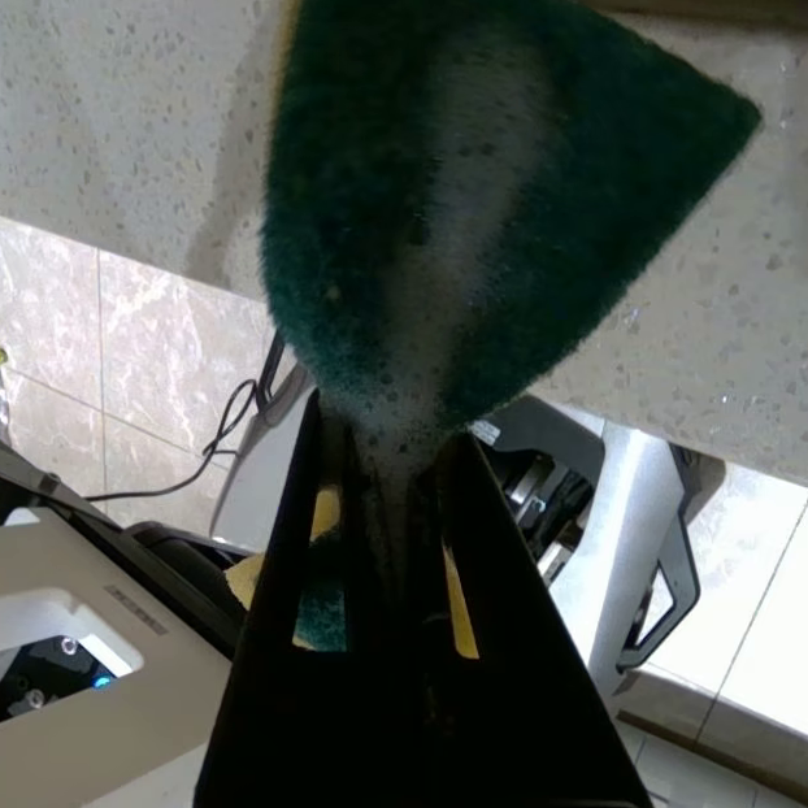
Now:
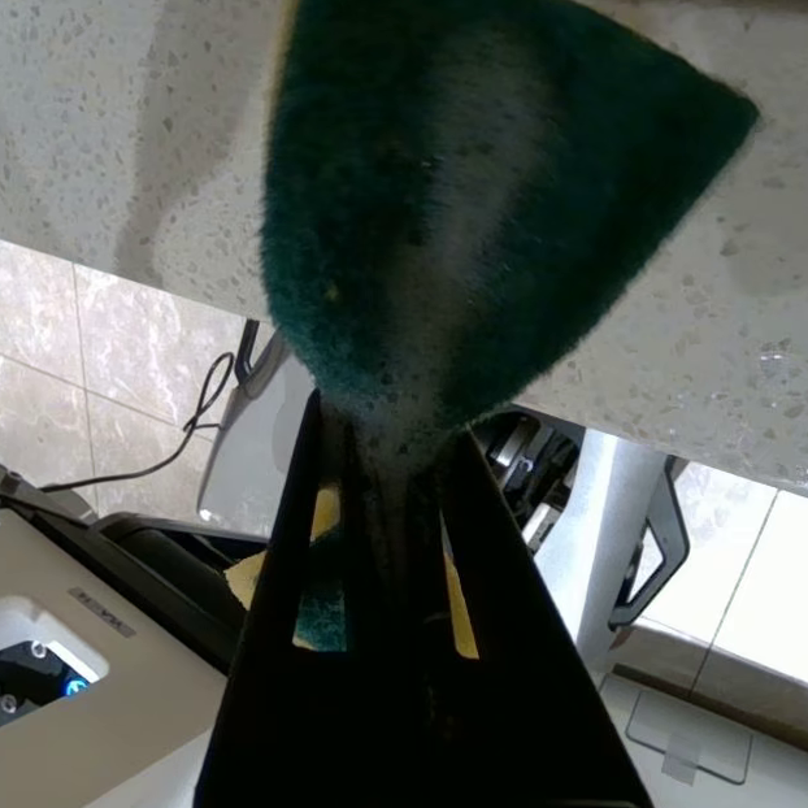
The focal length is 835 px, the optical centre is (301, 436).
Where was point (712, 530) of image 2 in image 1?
[722, 578]
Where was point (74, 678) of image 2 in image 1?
[103, 675]
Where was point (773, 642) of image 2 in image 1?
[780, 694]
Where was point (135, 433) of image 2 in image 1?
[149, 457]
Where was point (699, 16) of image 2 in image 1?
[754, 51]
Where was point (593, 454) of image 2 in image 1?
[607, 492]
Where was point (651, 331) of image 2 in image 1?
[697, 339]
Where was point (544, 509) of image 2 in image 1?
[556, 548]
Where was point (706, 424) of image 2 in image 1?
[744, 426]
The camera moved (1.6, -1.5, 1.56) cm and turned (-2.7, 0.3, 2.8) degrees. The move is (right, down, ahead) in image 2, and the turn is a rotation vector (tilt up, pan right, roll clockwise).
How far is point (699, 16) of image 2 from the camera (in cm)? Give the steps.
Same point in image 1: (754, 51)
Lens distortion: small
With the camera's turn undone = (754, 51) rotated by (2.7, -0.3, -2.8) degrees = (738, -19)
Shift in x = 738 - 699 = 39 px
Pixels from centre = 738 - 301 = 437 px
Depth = (focal length * move right - pixels from centre * move ahead) / shift = (835 * 1.6 - 437 * 1.56) / 39 = (1336 - 681.72) / 39 = 654.28 / 39 = 16.8 cm
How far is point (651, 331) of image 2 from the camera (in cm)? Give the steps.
Same point in image 1: (697, 339)
Lens distortion: small
With the camera's turn undone = (697, 339) rotated by (2.7, -0.3, -2.8) degrees = (688, 280)
Shift in y = 280 - 331 = -51 px
Pixels from centre = 280 - 436 = -156 px
Depth = (focal length * move down - pixels from centre * move ahead) / shift = (835 * (-1.5) - (-156) * 1.56) / (-51) = (-1252.5 - (-243.36)) / (-51) = -1009.14 / (-51) = 19.8 cm
